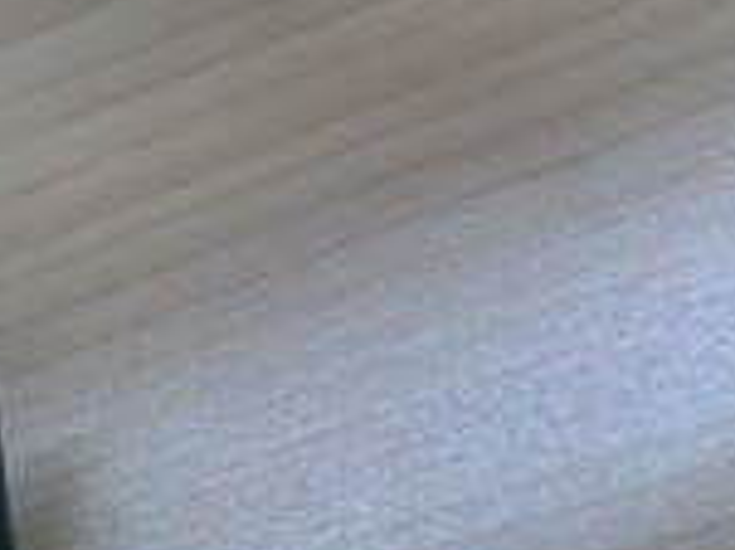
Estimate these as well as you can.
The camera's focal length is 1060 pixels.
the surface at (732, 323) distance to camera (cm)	13.8
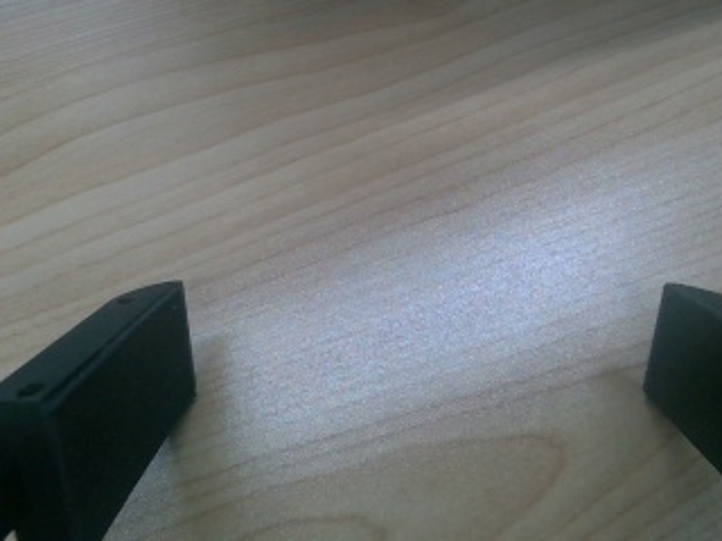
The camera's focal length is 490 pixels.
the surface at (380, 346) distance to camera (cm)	13.0
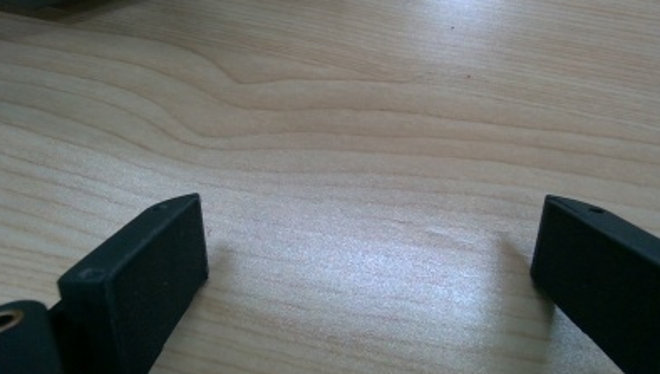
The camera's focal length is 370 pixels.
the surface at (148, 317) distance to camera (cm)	7.1
